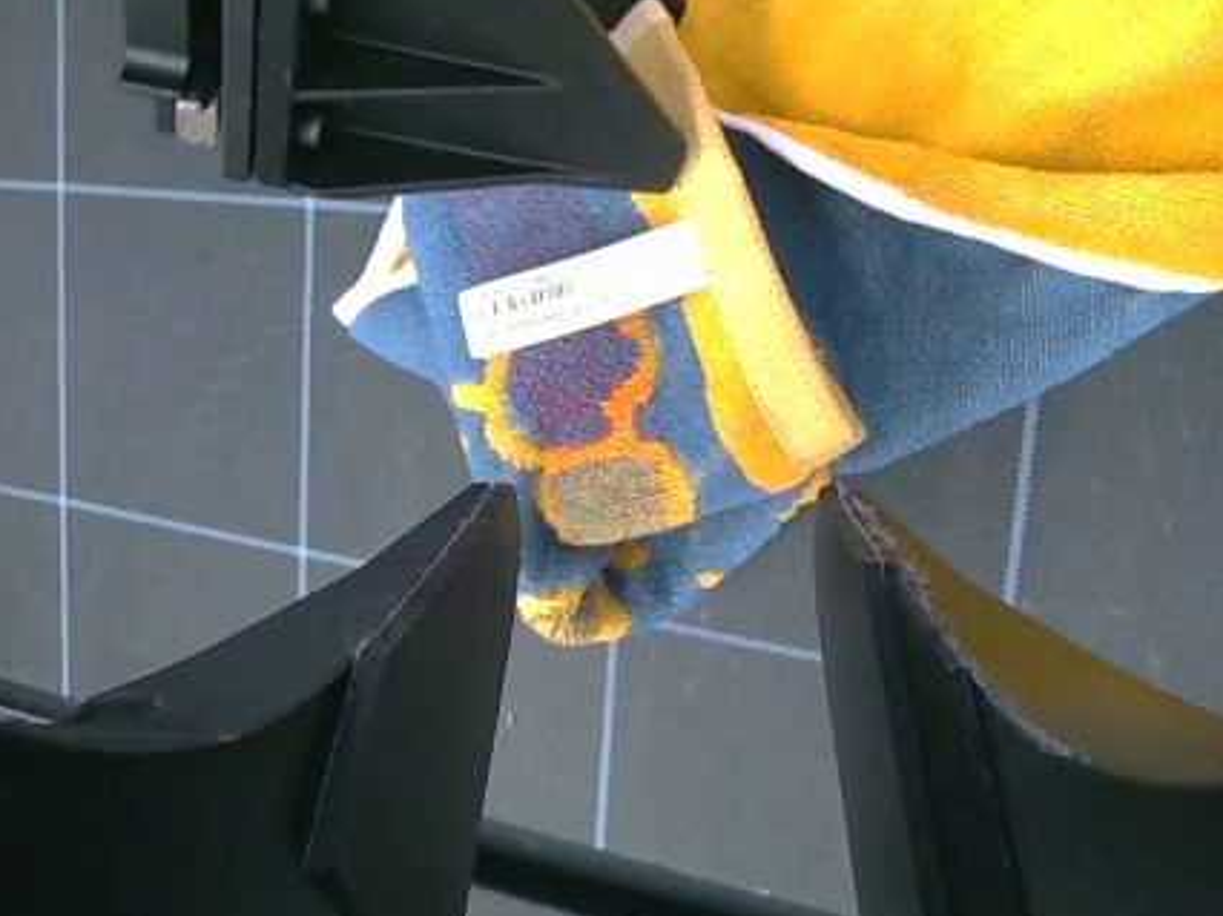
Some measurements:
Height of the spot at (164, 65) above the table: 134 mm
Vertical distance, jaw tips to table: 141 mm
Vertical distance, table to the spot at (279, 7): 134 mm
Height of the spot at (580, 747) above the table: 0 mm
